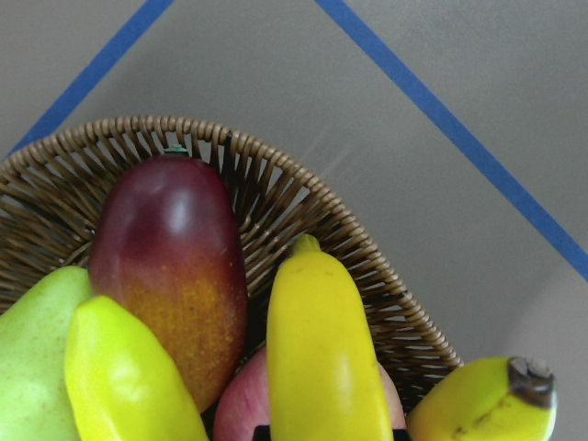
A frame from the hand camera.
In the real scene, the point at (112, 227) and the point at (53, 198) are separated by 5.8 centimeters, point to point.
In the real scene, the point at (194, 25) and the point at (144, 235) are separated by 12.3 centimeters, point to point.
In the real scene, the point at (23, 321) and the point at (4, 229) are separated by 5.4 centimeters, point to point.
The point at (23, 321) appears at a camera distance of 16.8 centimeters.
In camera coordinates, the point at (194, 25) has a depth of 21.8 centimeters.
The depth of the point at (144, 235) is 15.7 centimeters.
